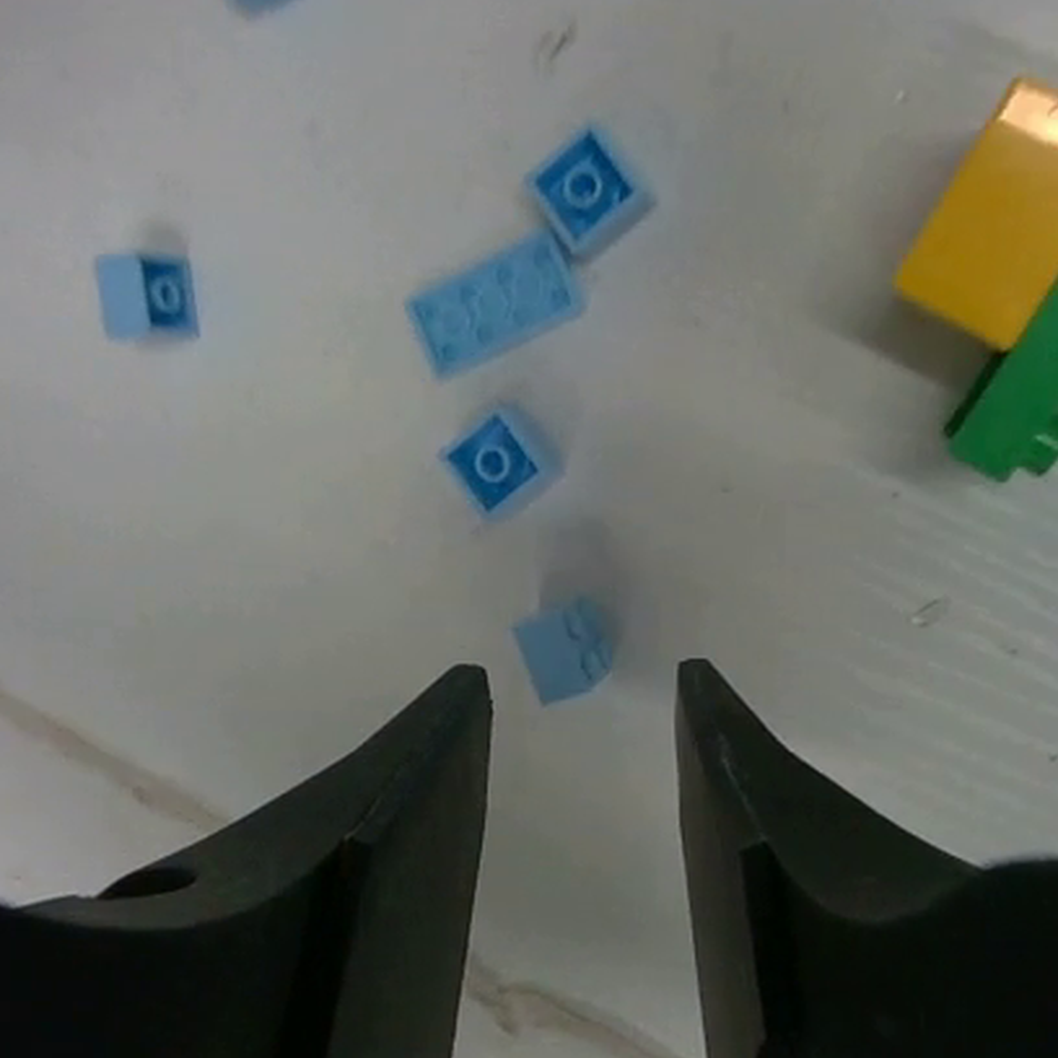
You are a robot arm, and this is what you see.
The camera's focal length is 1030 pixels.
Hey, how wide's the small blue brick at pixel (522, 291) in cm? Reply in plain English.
Just about 1.6 cm.
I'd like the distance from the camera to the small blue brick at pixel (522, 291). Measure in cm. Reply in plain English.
18.6 cm.
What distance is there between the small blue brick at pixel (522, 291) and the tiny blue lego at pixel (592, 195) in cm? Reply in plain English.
My estimate is 2.1 cm.
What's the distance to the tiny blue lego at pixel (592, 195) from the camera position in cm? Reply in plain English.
Its depth is about 17.8 cm.
